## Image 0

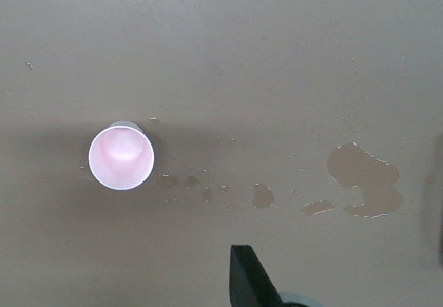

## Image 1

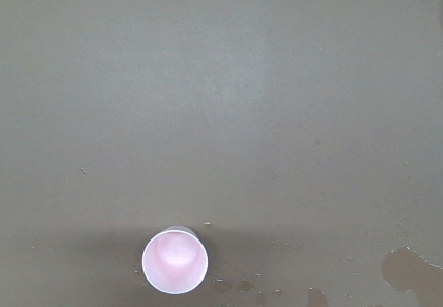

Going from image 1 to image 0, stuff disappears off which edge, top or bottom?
top
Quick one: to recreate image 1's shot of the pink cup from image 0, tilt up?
yes
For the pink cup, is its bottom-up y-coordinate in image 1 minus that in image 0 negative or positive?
negative
